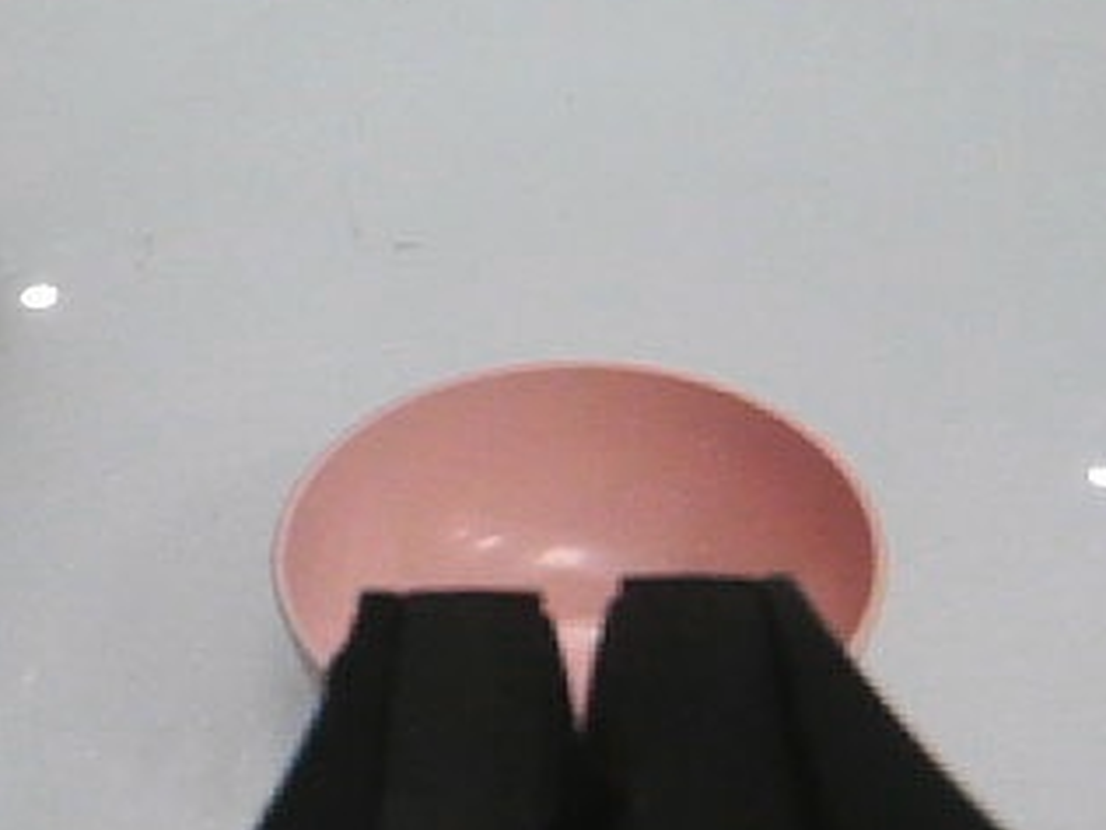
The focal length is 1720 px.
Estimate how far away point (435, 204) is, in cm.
63.2
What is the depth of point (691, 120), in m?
0.692
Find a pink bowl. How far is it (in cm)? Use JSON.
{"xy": [530, 478], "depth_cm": 43.4}
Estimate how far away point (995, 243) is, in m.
0.605
